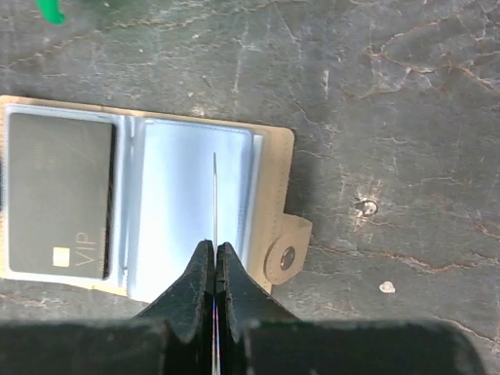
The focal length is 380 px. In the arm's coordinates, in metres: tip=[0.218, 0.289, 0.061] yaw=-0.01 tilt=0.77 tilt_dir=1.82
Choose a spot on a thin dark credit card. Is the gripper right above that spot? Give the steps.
Thin dark credit card: at (58, 173)
Where the gripper would land: (236, 229)
Gap right in the image: about -0.092 m
Gap up in the image: about 0.028 m
Image right, in the arm's axes = (cos(yaw), sin(yaw)) = (cos(-0.01), sin(-0.01)) = (1.000, -0.010)
Image up, in the arm's axes = (-sin(yaw), cos(yaw)) = (0.010, 1.000)
Move = gap right * image right + gap up * image up = -0.092 * (1.000, -0.010) + 0.028 * (0.010, 1.000) = (-0.092, 0.029) m
Target = tip + move = (0.218, 0.289) + (-0.092, 0.029) = (0.126, 0.318) m
Length of the move = sqrt((-0.092)^2 + 0.029^2) = 0.096 m
Lined up (within 0.02 m)? 0.096 >= 0.02, so no
